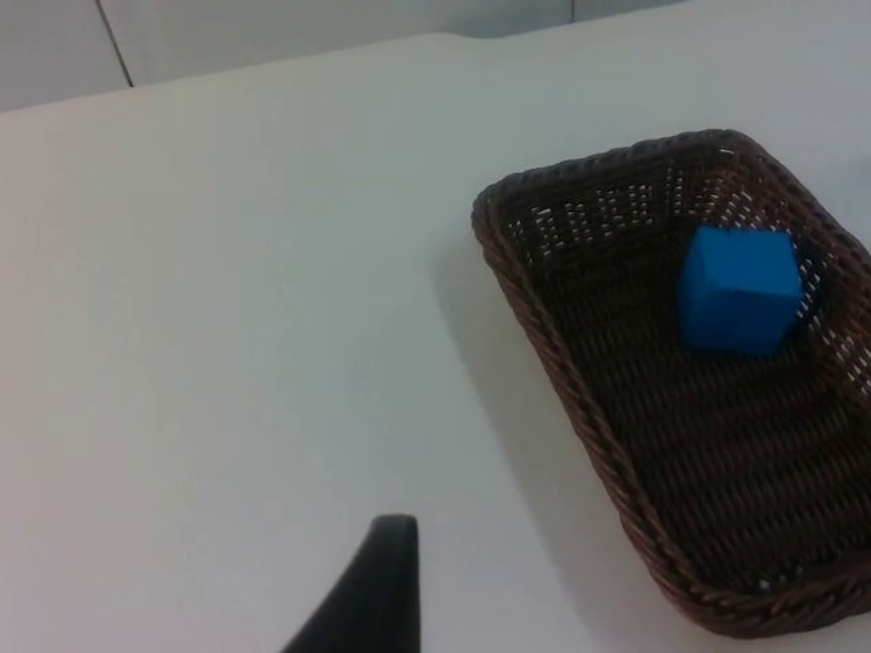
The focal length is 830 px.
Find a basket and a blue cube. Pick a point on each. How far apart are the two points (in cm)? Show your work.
Basket: at (599, 163), depth ≈ 51.5 cm
Blue cube: at (738, 289), depth ≈ 44.5 cm
Gap across the image ≈ 10.1 cm
Depth gap = 51.5 - 44.5 = 7.0 cm
Straight-line distance = √(gap across the image² + depth gap²) = √(10.1² + 7.0²) = 12.3 cm
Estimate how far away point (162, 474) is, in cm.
46.1
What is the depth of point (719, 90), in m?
0.670
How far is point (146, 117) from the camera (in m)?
0.681
